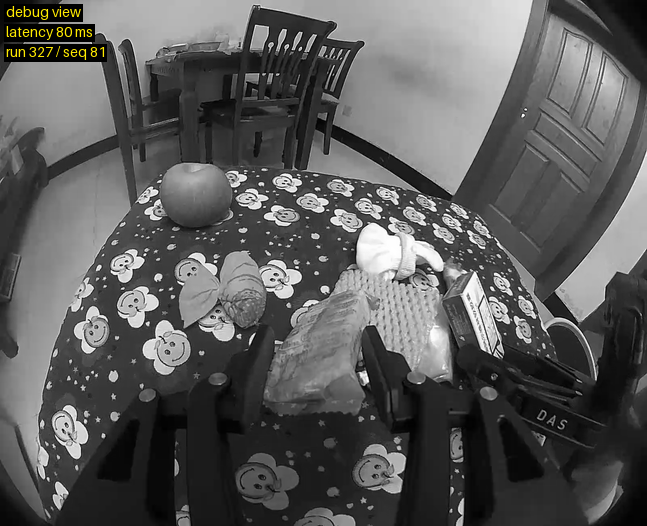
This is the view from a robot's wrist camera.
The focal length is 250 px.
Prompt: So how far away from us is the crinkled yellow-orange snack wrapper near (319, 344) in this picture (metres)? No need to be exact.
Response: About 0.11 m from the camera.

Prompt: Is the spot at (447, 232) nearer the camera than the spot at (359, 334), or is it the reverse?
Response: It's the spot at (359, 334).

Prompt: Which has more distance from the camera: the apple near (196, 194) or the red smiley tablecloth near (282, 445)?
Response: The apple, I'd say.

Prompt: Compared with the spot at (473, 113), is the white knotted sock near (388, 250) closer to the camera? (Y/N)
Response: Y

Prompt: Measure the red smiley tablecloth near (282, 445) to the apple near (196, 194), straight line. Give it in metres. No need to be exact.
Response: 0.21 m or so.

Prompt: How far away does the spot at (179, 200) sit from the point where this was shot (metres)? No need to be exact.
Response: It's about 0.20 m away.

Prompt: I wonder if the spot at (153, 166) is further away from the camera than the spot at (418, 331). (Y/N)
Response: Y

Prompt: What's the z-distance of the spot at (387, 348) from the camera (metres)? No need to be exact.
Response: 0.15 m or so.

